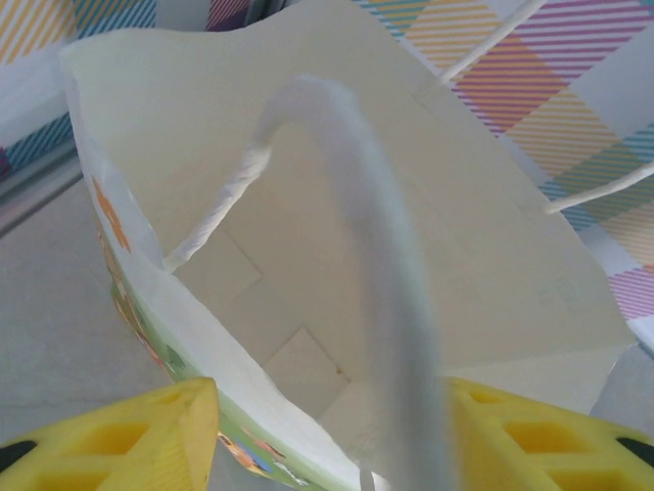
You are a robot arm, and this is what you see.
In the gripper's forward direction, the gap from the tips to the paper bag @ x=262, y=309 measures 234 millimetres.
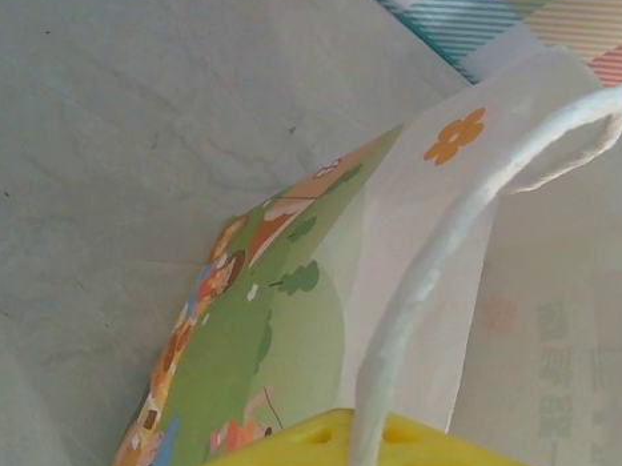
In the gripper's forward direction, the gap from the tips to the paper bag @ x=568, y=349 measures 136 millimetres.
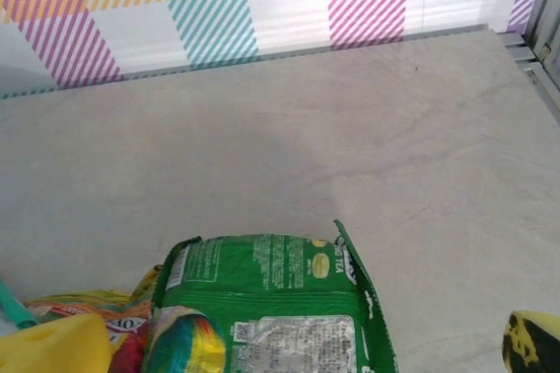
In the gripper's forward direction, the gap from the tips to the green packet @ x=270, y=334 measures 108 millimetres.
